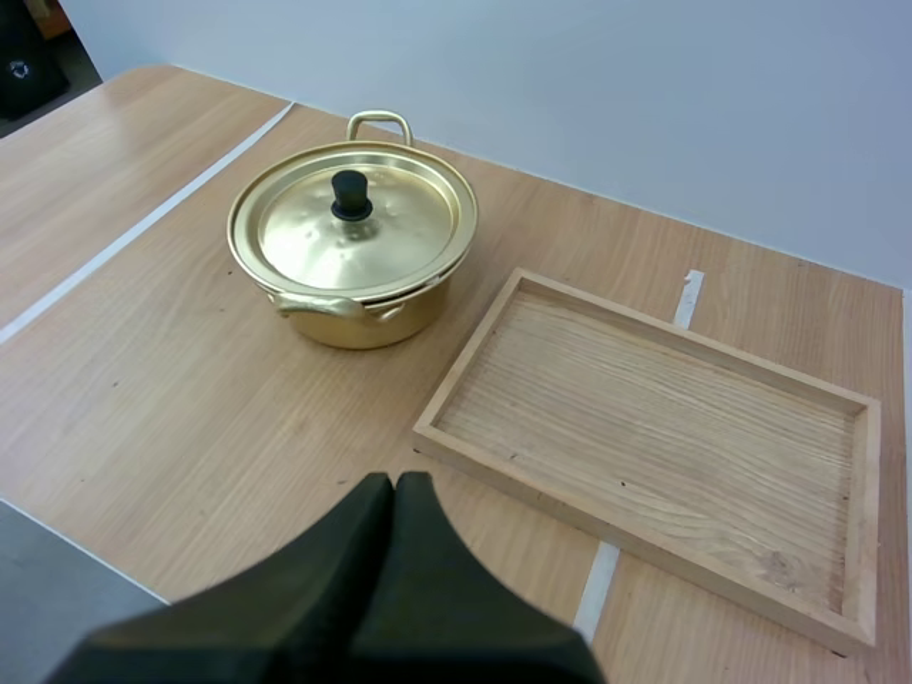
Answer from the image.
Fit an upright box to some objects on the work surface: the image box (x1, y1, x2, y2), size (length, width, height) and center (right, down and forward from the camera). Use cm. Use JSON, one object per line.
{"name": "wooden tray", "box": [415, 271, 881, 654], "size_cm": [25.7, 16.3, 2.4], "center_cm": [12.4, 5.6, 35.1]}
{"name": "gold metal pot", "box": [228, 111, 477, 349], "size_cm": [16.5, 16.5, 10.0], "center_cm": [-6.9, -7.3, 39.9]}

